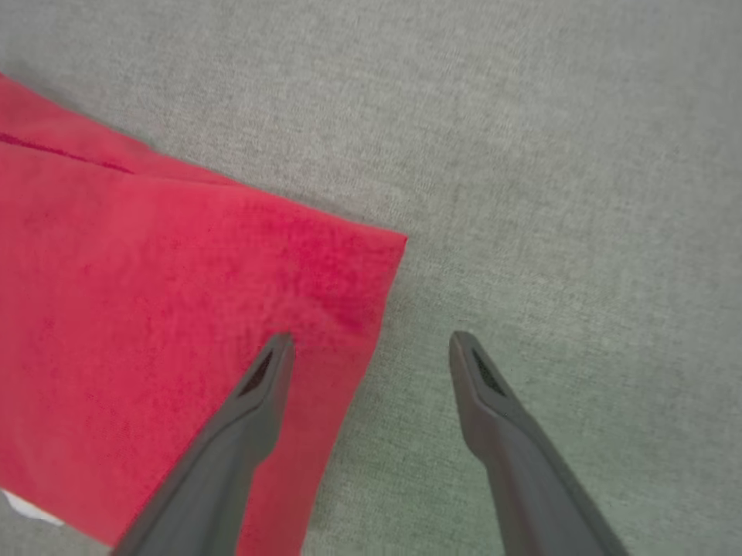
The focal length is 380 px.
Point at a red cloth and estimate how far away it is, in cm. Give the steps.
Position in the image: (100, 323)
Edges: (10, 492), (161, 154)
Size in pixels = √((161 − 10)² + (492 − 154)²) = 370 px
Real size ≈ 13.2 cm
Depth = focal length × real size / size in pixels = 380 × 13.2 / 370 = 13.6 cm
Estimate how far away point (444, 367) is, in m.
0.142
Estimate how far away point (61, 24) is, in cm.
18.0
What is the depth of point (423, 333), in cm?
14.5
